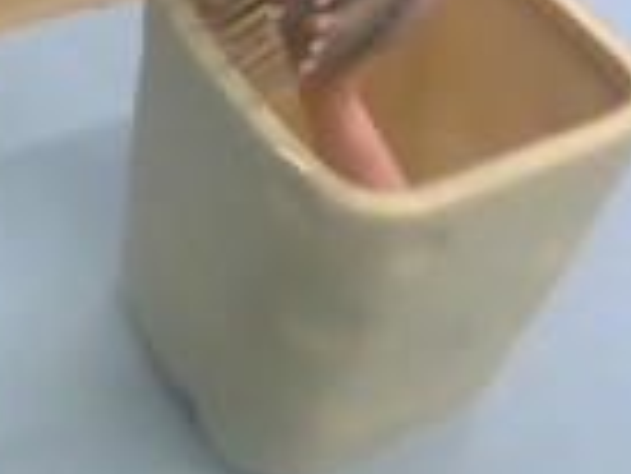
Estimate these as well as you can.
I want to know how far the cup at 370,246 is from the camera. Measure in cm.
approximately 17.3 cm
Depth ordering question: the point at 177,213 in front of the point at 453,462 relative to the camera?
yes
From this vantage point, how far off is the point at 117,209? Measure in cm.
approximately 29.5 cm
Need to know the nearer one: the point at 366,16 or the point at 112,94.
the point at 366,16
